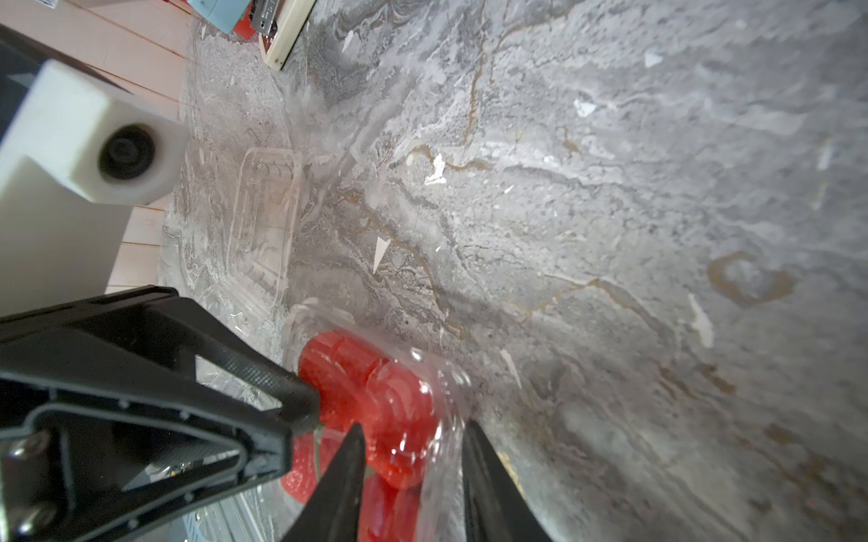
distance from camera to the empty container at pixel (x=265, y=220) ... 25.7 centimeters
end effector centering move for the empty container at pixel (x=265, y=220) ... 13.0 centimeters to the left, 0.7 centimeters up
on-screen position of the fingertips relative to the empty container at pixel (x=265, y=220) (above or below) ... below
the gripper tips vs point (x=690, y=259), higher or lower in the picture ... lower
